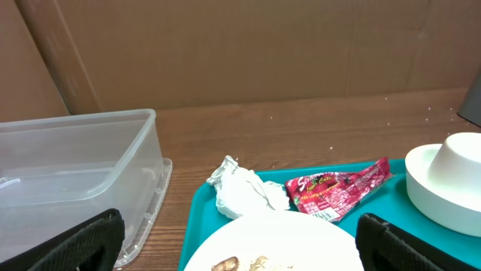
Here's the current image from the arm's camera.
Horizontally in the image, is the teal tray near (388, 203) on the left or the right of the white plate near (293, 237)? Right.
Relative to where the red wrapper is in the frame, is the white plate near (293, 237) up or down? Down.
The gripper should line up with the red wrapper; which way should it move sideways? Right.
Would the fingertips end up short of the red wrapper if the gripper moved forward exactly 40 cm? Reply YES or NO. NO.
